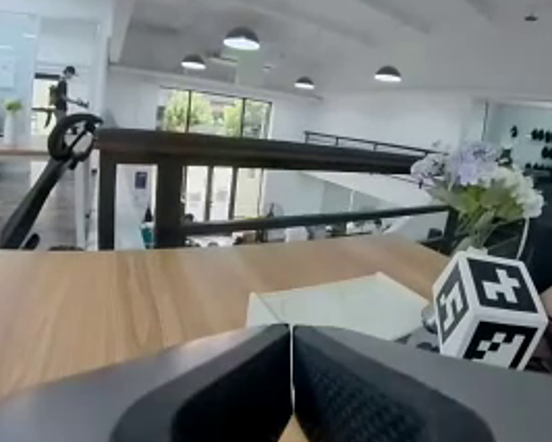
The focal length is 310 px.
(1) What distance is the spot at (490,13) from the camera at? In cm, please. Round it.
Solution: 408 centimetres.
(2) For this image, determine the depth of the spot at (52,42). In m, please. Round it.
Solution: 3.70 metres.
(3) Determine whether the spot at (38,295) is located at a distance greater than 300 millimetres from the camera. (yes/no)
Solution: Yes.
